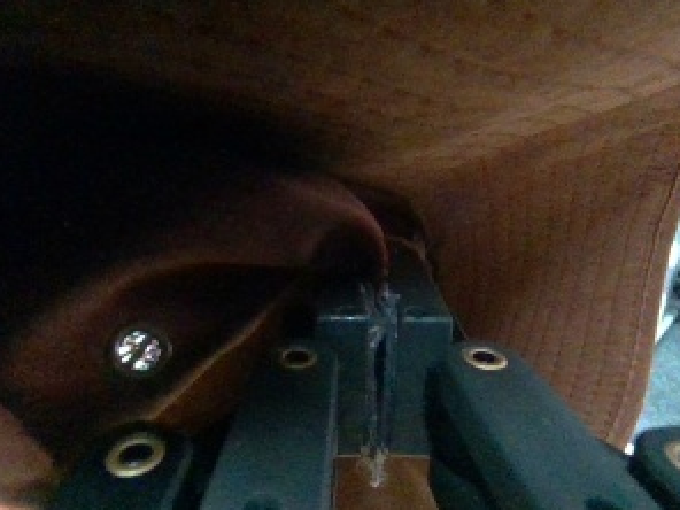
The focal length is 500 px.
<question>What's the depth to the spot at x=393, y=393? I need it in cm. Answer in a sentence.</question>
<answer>From the viewpoint of this photo, the spot at x=393, y=393 is 8.7 cm away.</answer>
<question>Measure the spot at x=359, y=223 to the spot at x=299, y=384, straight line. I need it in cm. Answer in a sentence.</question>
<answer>The spot at x=359, y=223 and the spot at x=299, y=384 are 3.7 cm apart.</answer>
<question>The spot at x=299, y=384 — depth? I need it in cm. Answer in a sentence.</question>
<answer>The spot at x=299, y=384 lies at roughly 7.0 cm from the camera.</answer>
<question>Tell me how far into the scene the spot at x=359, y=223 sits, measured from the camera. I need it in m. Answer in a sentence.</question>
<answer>Looking through the camera, the spot at x=359, y=223 is about 0.096 m away.</answer>
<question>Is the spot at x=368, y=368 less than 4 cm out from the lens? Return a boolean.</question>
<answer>false</answer>
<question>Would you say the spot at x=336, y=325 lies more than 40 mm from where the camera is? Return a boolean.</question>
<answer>true</answer>
